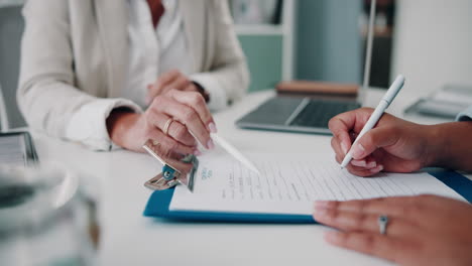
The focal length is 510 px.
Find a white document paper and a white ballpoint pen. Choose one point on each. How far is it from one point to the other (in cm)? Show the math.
White document paper: at (290, 184), depth ≈ 49.7 cm
White ballpoint pen: at (377, 113), depth ≈ 52.7 cm
Gap across the image ≈ 11.7 cm
Depth gap = 52.7 - 49.7 = 3.0 cm
Straight-line distance = √(gap across the image² + depth gap²) = √(11.7² + 3.0²) = 12.1 cm
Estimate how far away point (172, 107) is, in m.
0.582
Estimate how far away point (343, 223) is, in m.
0.424
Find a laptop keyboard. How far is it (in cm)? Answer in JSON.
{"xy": [321, 113], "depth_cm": 78.2}
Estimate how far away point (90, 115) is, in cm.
64.4
